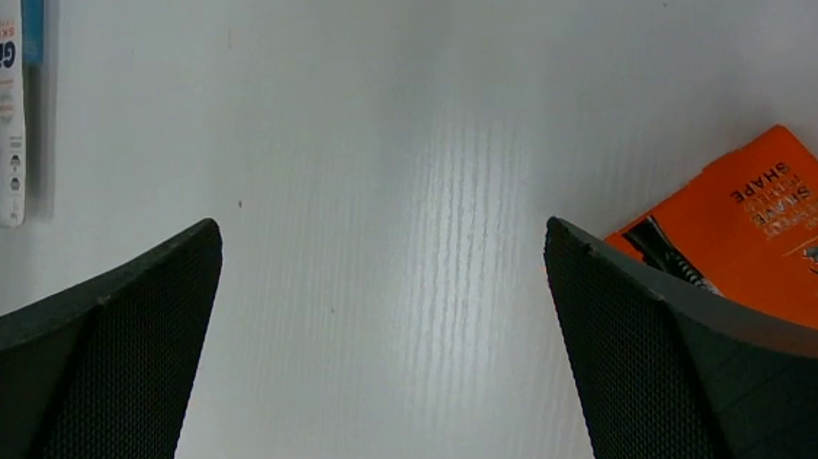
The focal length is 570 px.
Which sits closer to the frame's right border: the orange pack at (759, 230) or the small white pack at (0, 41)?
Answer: the orange pack
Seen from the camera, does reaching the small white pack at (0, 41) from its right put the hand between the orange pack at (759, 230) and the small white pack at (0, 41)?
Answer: yes
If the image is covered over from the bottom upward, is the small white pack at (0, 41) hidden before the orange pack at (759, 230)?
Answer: no
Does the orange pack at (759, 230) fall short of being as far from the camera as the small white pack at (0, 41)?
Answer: yes
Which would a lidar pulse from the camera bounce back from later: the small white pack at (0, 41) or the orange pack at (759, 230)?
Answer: the small white pack
